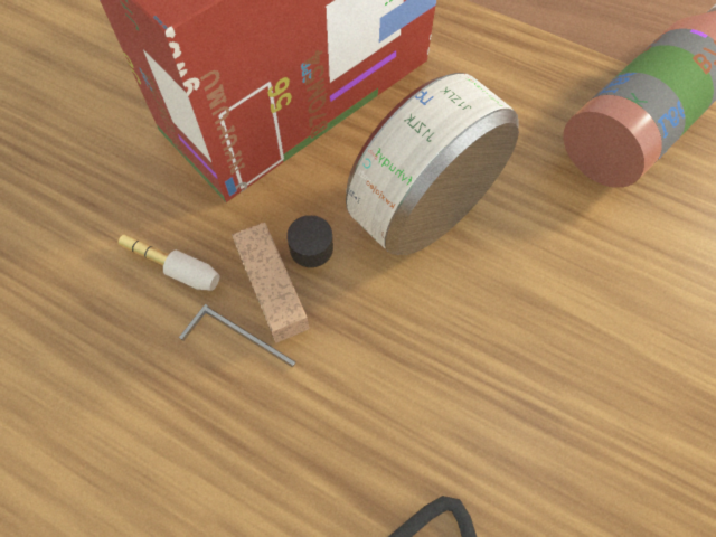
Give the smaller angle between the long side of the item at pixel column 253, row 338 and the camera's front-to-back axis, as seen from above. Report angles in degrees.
59
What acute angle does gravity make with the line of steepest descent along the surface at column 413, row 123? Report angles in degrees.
72
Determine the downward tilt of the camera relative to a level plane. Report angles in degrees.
65
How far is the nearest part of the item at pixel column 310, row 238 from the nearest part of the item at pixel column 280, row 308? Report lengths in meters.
0.006
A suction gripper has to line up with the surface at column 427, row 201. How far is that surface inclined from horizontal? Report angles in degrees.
90
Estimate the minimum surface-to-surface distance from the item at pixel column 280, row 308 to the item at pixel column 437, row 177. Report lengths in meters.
0.039
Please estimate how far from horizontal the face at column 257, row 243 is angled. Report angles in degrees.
0
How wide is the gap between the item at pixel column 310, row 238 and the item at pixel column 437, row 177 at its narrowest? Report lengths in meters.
0.014
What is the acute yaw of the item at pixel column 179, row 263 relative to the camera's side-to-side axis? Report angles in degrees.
25
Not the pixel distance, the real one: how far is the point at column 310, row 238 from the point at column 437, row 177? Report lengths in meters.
0.082
